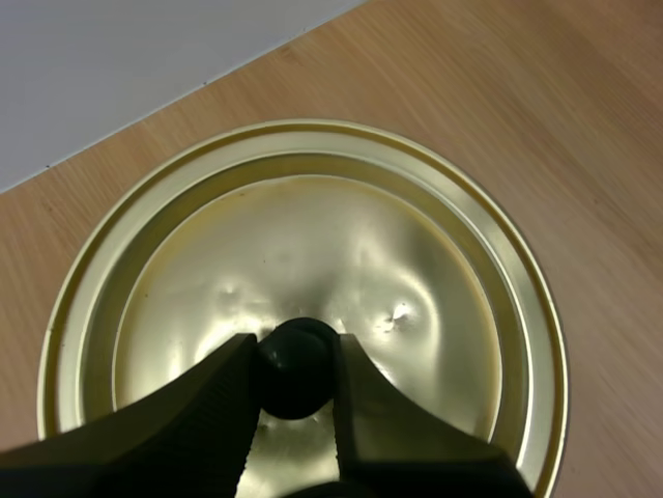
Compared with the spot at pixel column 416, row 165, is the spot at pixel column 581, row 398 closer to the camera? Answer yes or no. no
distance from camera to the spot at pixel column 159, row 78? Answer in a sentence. From where the picture was taken, the spot at pixel column 159, row 78 is about 0.325 meters away.
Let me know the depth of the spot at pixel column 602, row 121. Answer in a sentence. From the viewpoint of this photo, the spot at pixel column 602, row 121 is 0.311 meters away.
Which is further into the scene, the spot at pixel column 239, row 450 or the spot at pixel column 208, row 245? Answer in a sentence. For the spot at pixel column 239, row 450 versus the spot at pixel column 208, row 245, the deeper object is the spot at pixel column 208, row 245.
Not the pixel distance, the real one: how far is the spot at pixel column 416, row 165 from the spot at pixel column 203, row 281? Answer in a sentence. A string stretched from the spot at pixel column 416, row 165 to the spot at pixel column 203, row 281 would measure 0.092 meters.
